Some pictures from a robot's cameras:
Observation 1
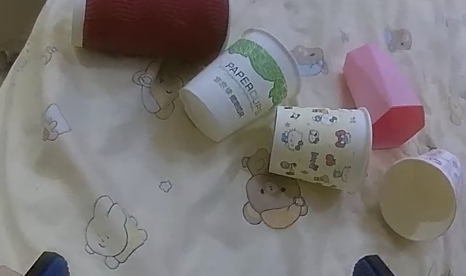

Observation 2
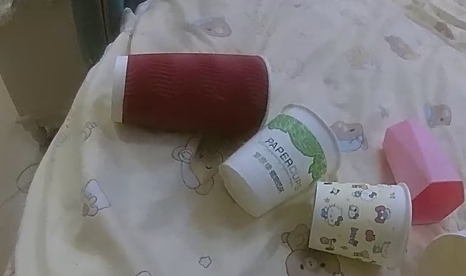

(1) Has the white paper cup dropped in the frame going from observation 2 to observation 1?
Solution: No
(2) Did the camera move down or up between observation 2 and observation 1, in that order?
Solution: Down
